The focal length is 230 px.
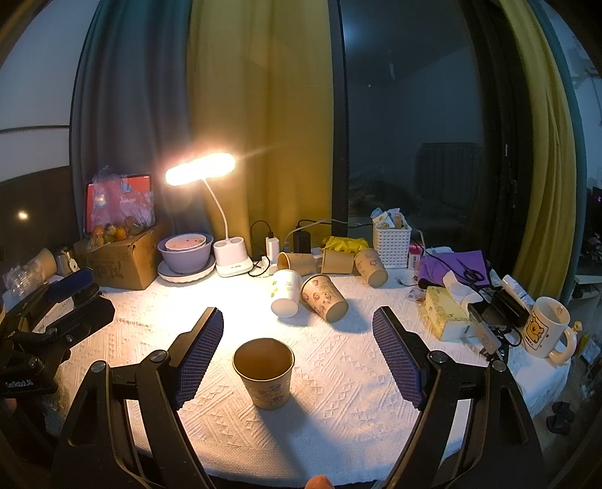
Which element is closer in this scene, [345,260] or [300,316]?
[300,316]

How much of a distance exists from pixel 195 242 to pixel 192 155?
25.5cm

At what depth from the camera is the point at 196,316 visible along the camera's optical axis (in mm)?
436

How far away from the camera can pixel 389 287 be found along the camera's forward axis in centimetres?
52.5

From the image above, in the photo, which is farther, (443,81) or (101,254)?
(443,81)

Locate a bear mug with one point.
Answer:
[544,325]

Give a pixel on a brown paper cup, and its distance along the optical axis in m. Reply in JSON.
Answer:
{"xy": [264, 373], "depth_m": 0.278}

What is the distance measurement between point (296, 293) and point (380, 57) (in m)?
0.89

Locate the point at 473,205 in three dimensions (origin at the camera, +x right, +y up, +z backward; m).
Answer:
(0.886, 0.207, -0.913)

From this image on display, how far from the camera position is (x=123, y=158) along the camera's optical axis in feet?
1.79

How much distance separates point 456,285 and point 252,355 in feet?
1.23

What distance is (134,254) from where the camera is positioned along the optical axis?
0.47 m

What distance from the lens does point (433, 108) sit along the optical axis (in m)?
0.72

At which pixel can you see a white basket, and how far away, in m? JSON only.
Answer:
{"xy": [391, 240], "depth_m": 0.587}

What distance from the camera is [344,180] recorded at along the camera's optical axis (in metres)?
0.68

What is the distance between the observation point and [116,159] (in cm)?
54.5

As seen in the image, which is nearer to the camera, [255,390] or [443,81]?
[255,390]

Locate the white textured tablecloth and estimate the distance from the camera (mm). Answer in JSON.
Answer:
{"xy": [339, 406], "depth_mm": 250}

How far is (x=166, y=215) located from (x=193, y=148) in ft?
0.82

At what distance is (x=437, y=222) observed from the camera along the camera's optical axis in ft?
2.81

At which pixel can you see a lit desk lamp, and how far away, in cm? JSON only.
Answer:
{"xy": [202, 169], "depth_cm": 44.8}

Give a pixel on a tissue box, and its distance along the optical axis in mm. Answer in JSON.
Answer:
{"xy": [448, 316], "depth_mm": 330}

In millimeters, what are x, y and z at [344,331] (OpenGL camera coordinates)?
(86, -154, -398)
